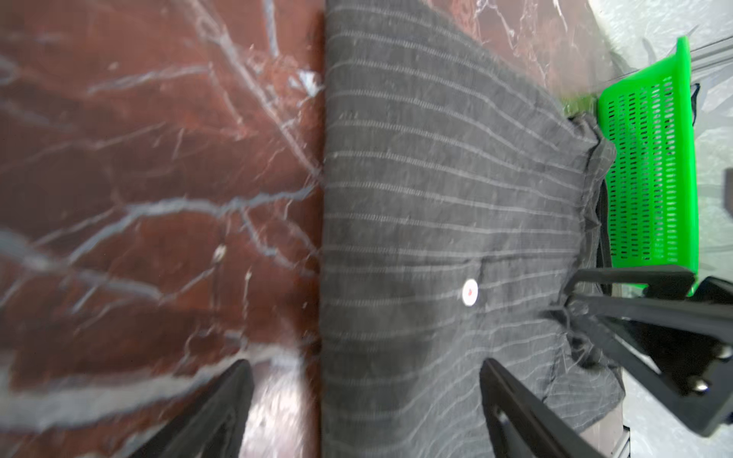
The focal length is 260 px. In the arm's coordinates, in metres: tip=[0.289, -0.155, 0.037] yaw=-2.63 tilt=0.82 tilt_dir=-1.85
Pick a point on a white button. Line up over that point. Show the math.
White button: at (470, 292)
Going straight down, the gripper lands at: (353, 370)
Offset right in the image ≈ 0.061 m
Offset up in the image ≈ 0.023 m
Image right, in the arm's axes = (cos(yaw), sin(yaw)) = (cos(-2.63), sin(-2.63)) = (-0.872, -0.490)
Image up, in the arm's axes = (-sin(yaw), cos(yaw)) = (0.490, -0.872)
Move = offset right × image right + offset up × image up = 0.061 × (-0.872, -0.490) + 0.023 × (0.490, -0.872) = (-0.042, -0.050) m
New position = tip + move = (0.289, -0.155) + (-0.042, -0.050) = (0.247, -0.205) m
Length of the move = √((-0.042)² + (-0.050)²) = 0.065 m
Already lined up (within 0.02 m)? 0.065 ≥ 0.02, so no
